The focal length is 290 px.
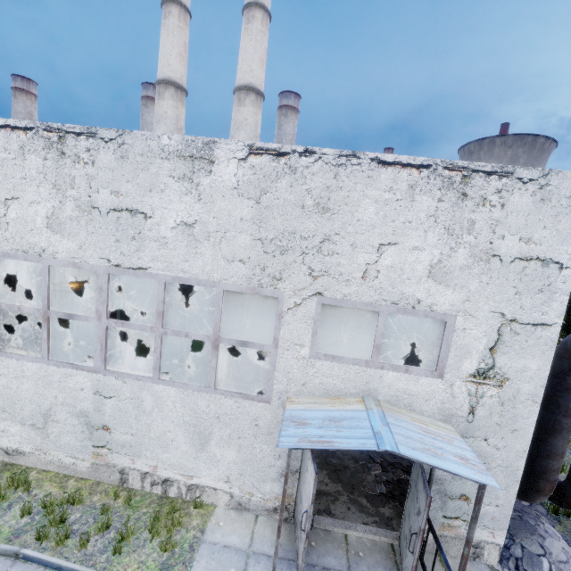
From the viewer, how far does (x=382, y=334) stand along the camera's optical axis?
18.8ft

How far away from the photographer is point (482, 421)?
5.70 meters

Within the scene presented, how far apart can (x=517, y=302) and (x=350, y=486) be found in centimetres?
601

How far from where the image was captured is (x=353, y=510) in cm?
681

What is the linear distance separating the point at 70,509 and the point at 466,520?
27.5ft

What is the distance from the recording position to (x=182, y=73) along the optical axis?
965 inches

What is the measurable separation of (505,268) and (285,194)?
14.2 ft

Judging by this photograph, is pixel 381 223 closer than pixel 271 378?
Yes

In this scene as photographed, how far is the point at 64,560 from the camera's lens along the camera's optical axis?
5.07 m

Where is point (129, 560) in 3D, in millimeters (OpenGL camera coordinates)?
(-2895, -5118, -5309)

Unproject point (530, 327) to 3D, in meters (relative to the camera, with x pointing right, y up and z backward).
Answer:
(4.61, -0.80, -5.38)

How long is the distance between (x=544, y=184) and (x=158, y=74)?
2936 centimetres

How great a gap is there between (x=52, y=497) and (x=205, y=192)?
749 cm

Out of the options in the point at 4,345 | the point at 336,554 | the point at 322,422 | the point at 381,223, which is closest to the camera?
the point at 322,422

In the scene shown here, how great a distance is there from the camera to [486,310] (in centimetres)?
543

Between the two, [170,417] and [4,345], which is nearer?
[170,417]

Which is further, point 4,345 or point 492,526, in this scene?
point 4,345

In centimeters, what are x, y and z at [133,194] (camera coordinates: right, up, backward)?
(-314, 187, -589)

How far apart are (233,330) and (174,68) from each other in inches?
889

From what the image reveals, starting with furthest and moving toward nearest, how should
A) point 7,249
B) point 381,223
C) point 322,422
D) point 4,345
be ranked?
point 4,345, point 7,249, point 381,223, point 322,422

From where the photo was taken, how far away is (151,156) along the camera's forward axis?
5746 mm

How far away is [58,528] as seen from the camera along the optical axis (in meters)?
5.36

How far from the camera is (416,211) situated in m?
5.34
